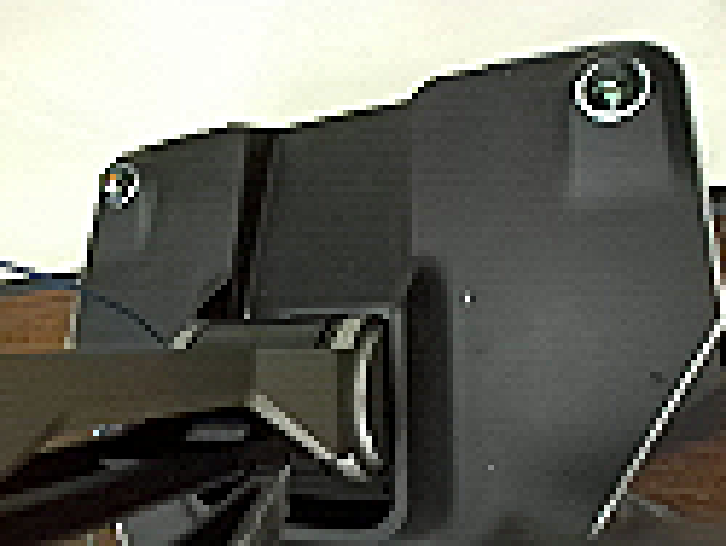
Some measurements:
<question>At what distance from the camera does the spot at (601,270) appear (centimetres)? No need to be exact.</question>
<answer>~40 cm</answer>
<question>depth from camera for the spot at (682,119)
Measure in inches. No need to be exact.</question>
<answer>~16 in</answer>
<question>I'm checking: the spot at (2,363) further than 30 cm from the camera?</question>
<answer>No</answer>
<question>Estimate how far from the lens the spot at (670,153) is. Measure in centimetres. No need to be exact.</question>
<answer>~39 cm</answer>
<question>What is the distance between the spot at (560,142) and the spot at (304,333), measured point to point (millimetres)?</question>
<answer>~259 mm</answer>
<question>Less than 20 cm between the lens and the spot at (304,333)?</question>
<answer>No</answer>
